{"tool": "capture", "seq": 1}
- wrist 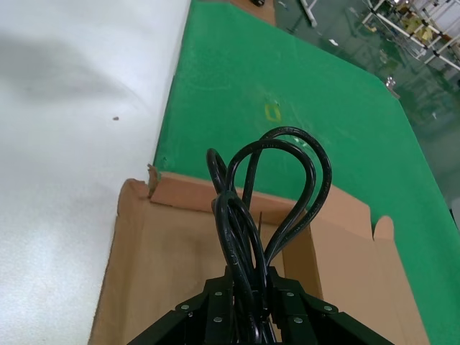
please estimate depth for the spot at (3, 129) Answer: 290 mm.
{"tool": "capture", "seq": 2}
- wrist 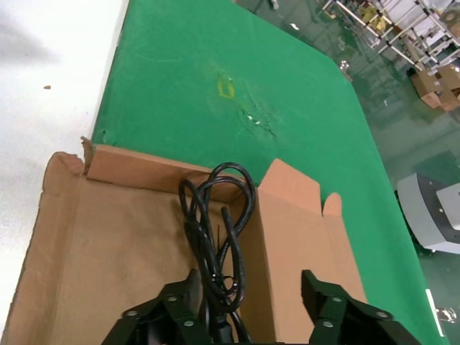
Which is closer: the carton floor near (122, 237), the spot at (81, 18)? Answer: The carton floor near (122, 237).
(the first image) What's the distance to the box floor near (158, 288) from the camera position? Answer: 269 mm.
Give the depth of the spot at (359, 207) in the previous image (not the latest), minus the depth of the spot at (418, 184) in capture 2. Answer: -1509 mm.
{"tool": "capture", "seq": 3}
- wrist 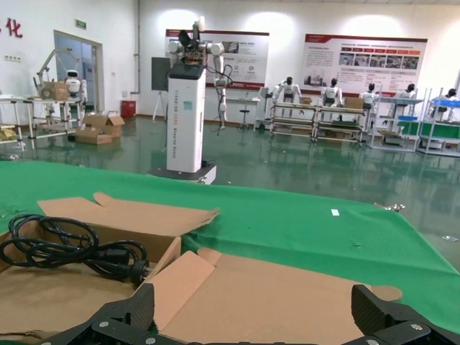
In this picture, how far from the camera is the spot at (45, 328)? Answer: 319 mm.
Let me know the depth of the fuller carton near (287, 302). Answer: 377 mm.
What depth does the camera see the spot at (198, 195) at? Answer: 762 mm.
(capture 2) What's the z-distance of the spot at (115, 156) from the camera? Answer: 257 mm.
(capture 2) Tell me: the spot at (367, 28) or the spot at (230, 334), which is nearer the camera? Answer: The spot at (230, 334).
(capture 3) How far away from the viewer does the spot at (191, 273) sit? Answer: 395 mm.
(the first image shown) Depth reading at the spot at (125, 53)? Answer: 421 mm.
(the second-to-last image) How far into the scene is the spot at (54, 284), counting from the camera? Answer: 222 mm.
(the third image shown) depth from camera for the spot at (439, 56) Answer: 5595 mm.
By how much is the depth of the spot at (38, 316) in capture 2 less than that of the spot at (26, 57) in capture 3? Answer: 4583 mm.
